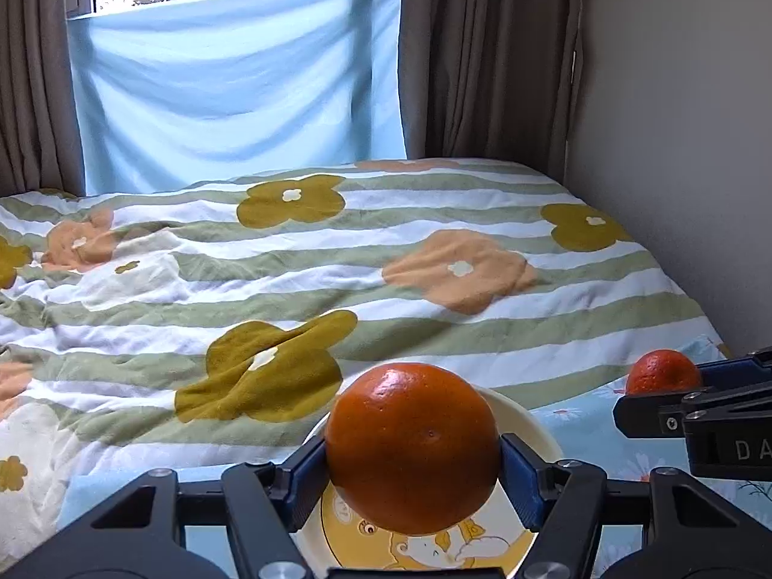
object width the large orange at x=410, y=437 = 5.2 cm.
